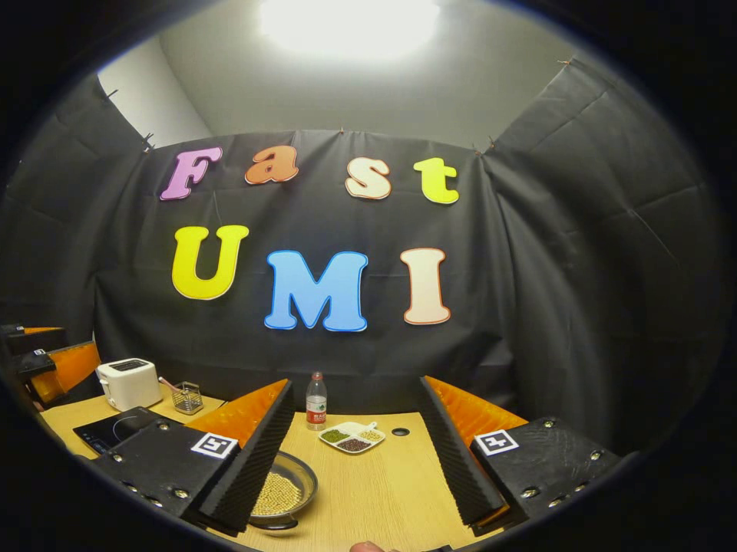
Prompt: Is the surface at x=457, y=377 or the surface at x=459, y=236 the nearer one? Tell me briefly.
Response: the surface at x=457, y=377

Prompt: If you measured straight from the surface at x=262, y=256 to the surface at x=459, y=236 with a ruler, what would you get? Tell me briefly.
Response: Close to 74.8 centimetres.

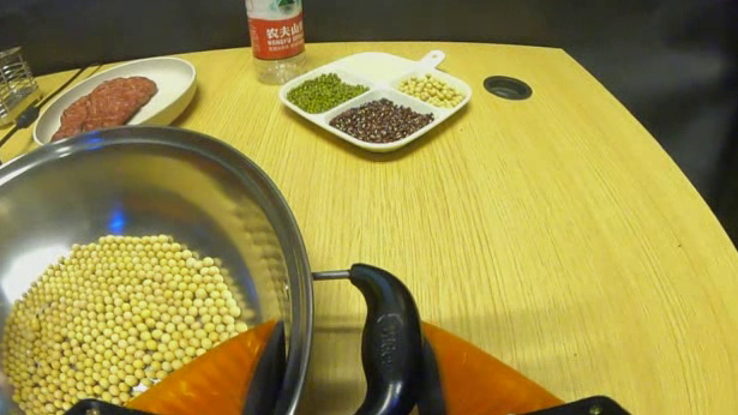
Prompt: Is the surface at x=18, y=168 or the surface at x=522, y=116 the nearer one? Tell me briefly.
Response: the surface at x=18, y=168

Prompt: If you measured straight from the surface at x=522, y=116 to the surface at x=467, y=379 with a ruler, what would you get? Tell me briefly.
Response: Close to 31.2 centimetres.

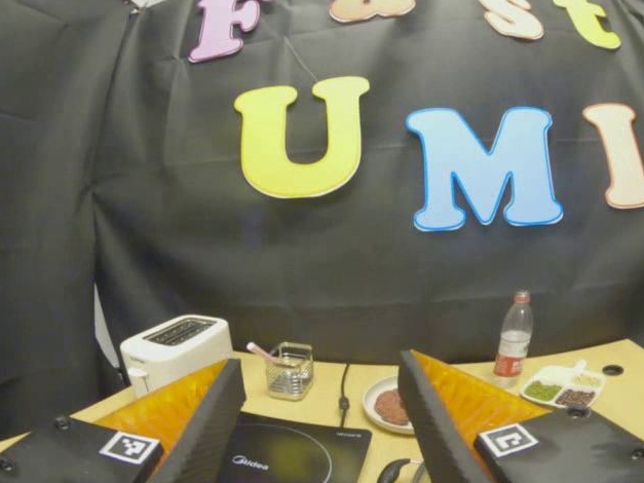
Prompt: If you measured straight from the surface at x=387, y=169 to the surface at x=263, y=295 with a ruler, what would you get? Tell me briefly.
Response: Close to 46.4 centimetres.

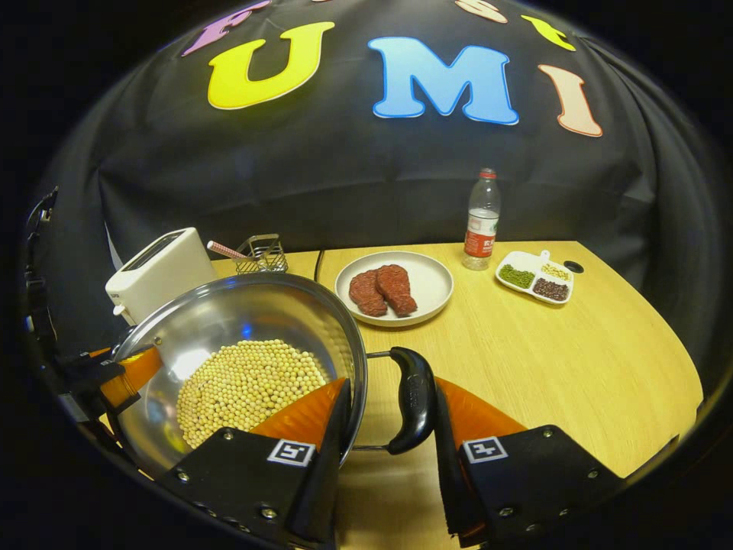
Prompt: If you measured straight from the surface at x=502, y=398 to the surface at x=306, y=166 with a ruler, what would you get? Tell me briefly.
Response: Close to 60.3 centimetres.

